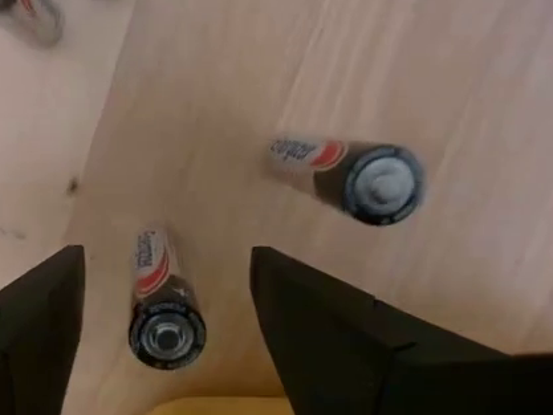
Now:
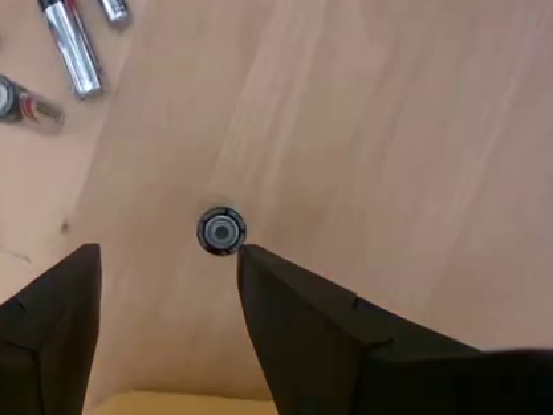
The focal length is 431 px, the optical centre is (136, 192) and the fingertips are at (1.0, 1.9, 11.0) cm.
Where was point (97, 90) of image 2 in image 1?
out of view
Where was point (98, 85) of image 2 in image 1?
out of view
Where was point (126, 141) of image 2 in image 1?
[161, 57]
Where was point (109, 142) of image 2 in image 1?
[134, 60]
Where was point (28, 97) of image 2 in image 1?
out of view
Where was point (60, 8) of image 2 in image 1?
out of view
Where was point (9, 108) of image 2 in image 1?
out of view
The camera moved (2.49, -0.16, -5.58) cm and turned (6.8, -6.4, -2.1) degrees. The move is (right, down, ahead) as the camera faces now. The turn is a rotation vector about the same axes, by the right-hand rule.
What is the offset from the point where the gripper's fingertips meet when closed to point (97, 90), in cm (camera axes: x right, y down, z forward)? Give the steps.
Same point in image 1: out of view, so can't triangulate
Depth ≈ 16.5 cm
Right of the camera = (x - centre x) · depth / focal length = (97 - 136) · 16.5 / 431 = -1.5 cm
Down from the camera = (y - centre y) · depth / focal length = (90 - 192) · 16.5 / 431 = -3.9 cm
Offset = (right, down, depth) - fingertips = (-1.5, -3.9, 16.5) - (1.0, 1.9, 11.0) = (-2.5, -5.8, 5.5) cm
Would closing now pinch that exact spot? no
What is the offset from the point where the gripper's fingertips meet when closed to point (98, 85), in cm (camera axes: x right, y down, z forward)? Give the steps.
Same point in image 1: out of view, so can't triangulate
Depth ≈ 16.3 cm
Right of the camera = (x - centre x) · depth / focal length = (98 - 136) · 16.3 / 431 = -1.4 cm
Down from the camera = (y - centre y) · depth / focal length = (85 - 192) · 16.3 / 431 = -4.0 cm
Offset = (right, down, depth) - fingertips = (-1.4, -4.0, 16.3) - (1.0, 1.9, 11.0) = (-2.4, -5.9, 5.3) cm
Would closing now pinch that exact spot? no
